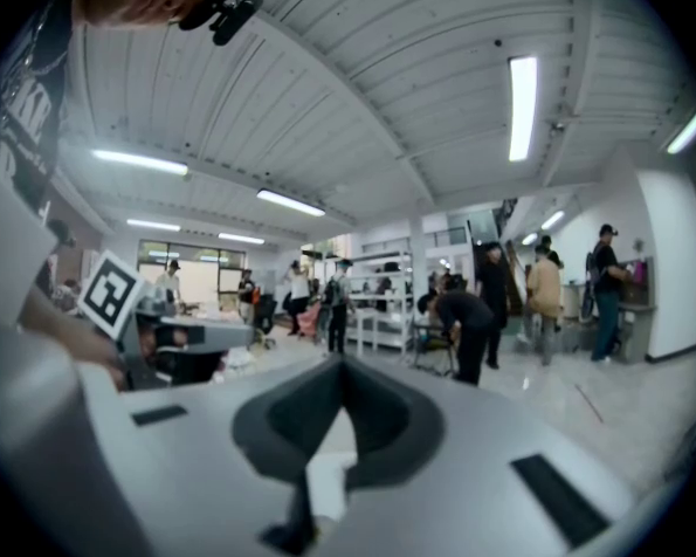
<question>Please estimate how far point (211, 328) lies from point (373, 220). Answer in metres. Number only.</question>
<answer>4.18</answer>
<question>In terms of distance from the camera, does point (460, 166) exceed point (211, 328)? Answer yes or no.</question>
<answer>yes</answer>
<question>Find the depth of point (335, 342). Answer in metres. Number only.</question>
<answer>2.94</answer>
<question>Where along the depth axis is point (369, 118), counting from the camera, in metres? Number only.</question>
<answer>1.24</answer>
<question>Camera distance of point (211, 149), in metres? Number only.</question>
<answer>1.52</answer>
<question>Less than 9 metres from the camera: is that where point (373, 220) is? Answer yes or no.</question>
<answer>yes</answer>
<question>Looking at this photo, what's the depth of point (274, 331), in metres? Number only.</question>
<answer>4.59</answer>
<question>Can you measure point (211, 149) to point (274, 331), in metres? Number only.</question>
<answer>4.38</answer>
